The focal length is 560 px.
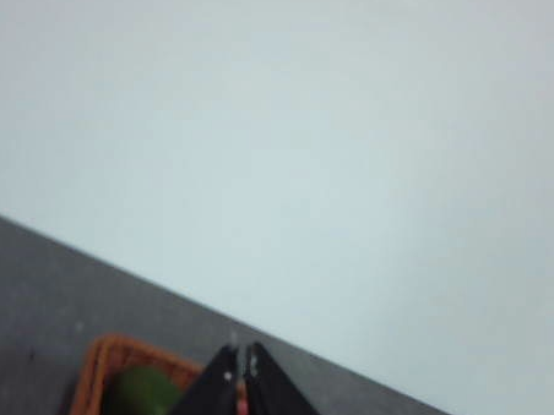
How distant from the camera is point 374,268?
0.821 metres

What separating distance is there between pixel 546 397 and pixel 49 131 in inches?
34.36

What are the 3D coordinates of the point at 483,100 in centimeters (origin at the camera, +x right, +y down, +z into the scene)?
(28.1, -14.5, 78.6)

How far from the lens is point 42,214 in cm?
71.1

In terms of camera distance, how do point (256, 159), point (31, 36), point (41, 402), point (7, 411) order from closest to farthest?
point (7, 411)
point (41, 402)
point (31, 36)
point (256, 159)

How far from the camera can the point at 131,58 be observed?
68.3cm

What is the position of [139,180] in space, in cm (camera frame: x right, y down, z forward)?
(-18.1, -3.5, 72.4)

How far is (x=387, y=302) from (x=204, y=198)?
32.0cm

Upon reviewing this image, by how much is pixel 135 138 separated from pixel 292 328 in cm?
35.5

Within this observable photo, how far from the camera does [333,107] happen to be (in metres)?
0.748

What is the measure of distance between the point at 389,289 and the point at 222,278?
0.250 m

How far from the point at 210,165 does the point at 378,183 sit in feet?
0.774

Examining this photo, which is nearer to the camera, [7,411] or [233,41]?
[7,411]

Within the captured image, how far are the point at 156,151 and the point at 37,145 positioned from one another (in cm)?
14.6

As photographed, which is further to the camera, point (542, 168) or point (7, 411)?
point (542, 168)

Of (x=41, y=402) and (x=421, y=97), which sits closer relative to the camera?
(x=41, y=402)

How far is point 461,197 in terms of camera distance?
0.817 meters

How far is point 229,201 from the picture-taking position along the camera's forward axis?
2.473 ft

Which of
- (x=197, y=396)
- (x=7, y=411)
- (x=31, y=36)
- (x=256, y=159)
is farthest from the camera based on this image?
(x=256, y=159)

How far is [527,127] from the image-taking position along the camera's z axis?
2.653 feet

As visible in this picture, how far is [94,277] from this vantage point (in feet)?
2.228

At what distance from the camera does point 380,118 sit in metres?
0.764

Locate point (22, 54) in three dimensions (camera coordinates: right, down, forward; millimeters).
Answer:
(-303, -183, 659)
